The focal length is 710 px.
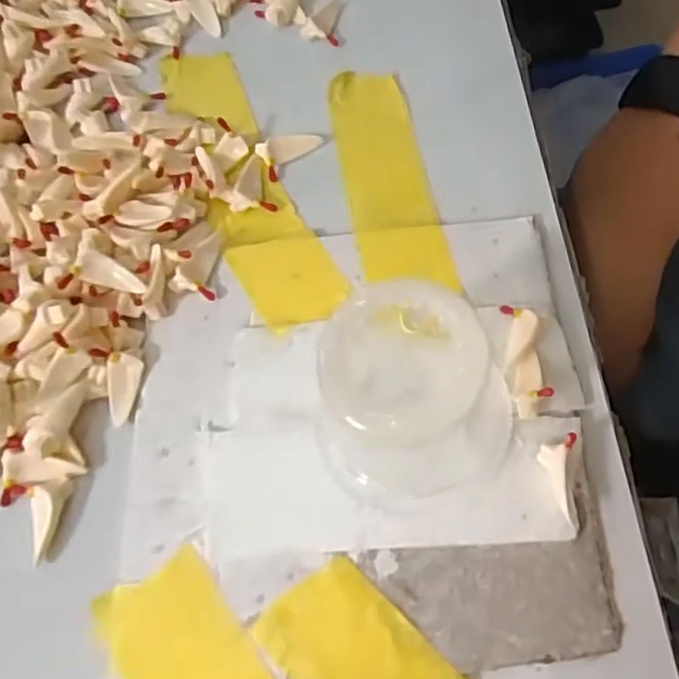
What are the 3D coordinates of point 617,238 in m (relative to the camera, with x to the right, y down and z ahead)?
(0.109, -0.040, 0.256)

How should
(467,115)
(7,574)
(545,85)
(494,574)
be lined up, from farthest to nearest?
1. (545,85)
2. (467,115)
3. (7,574)
4. (494,574)

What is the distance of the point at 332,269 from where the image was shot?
16.4cm

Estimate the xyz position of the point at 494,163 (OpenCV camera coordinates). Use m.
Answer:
(0.041, -0.045, 0.173)

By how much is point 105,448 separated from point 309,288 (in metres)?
0.052

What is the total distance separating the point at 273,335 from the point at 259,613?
5.3 centimetres

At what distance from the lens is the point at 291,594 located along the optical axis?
140mm

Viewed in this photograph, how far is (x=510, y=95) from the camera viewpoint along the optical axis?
0.179m

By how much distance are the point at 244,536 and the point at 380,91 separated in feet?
0.374

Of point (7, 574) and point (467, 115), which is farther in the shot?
point (467, 115)

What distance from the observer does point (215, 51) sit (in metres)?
0.201

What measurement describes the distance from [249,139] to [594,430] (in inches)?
4.32

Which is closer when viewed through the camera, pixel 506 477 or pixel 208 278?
pixel 506 477

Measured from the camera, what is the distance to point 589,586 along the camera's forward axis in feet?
0.429

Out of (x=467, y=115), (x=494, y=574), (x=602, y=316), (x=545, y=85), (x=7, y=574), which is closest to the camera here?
(x=494, y=574)

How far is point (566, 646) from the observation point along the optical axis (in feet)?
0.422

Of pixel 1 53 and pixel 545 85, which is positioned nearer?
pixel 1 53

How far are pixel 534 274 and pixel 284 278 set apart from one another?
2.23 inches

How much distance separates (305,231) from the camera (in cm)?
17.1

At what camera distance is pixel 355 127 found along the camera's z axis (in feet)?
0.597

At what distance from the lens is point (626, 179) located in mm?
248

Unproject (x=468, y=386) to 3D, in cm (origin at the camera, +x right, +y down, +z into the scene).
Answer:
(2.1, 0.7, 11.1)
